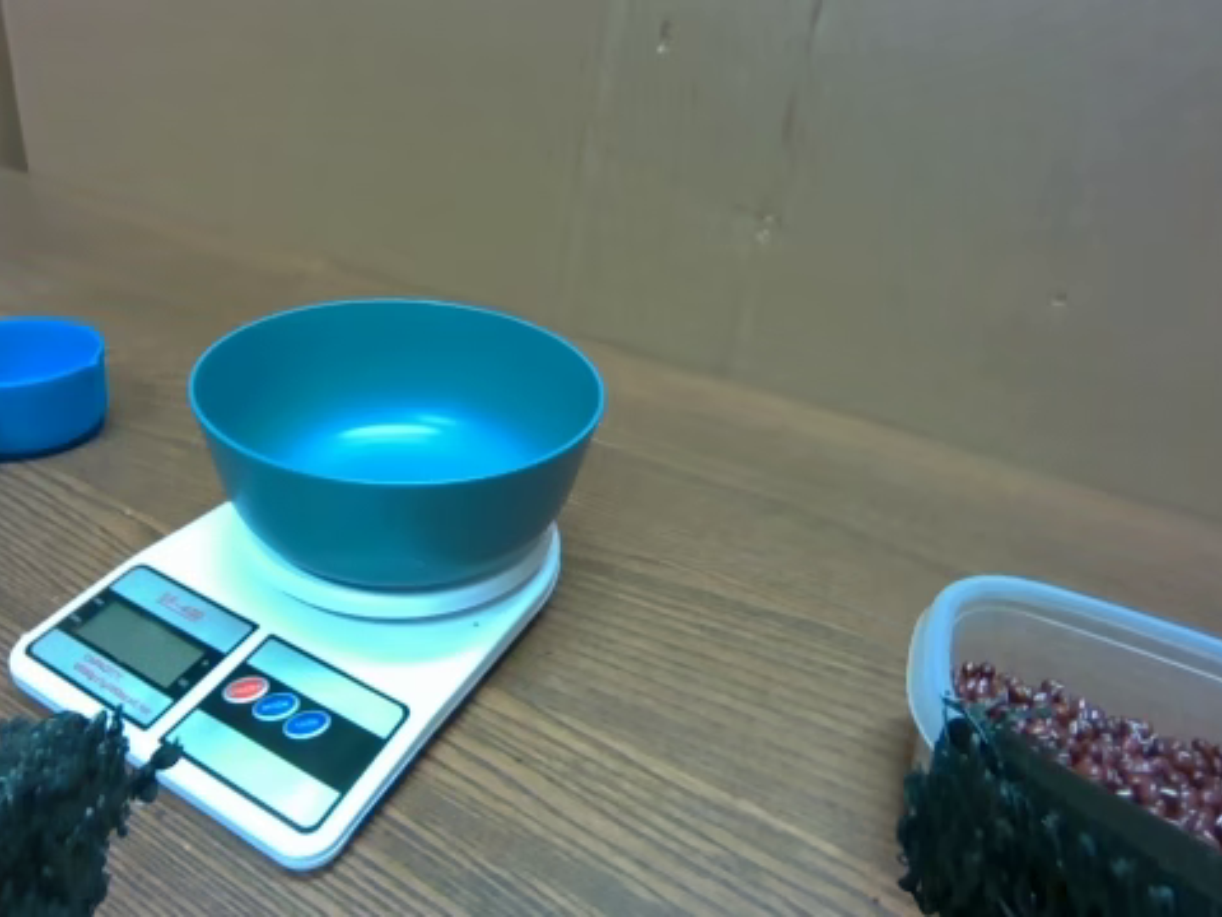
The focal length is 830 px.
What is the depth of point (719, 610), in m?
0.39
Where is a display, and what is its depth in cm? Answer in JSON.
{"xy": [120, 632], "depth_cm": 31.6}
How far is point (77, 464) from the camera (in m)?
0.44
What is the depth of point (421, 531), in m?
0.29
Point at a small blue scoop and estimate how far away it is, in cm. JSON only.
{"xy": [19, 419], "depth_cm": 42.5}
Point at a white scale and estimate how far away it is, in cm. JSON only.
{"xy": [301, 676], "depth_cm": 30.5}
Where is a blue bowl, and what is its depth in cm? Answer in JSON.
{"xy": [398, 411], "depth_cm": 42.0}
